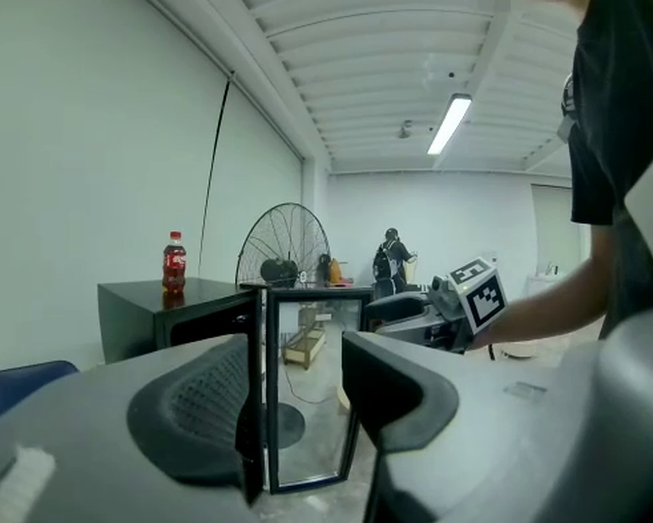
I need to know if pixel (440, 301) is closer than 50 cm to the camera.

Yes

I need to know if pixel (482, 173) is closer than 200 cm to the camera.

No

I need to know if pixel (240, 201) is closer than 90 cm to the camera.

No

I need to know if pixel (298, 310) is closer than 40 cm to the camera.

No

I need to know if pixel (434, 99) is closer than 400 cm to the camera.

Yes

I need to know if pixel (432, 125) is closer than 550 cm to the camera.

Yes

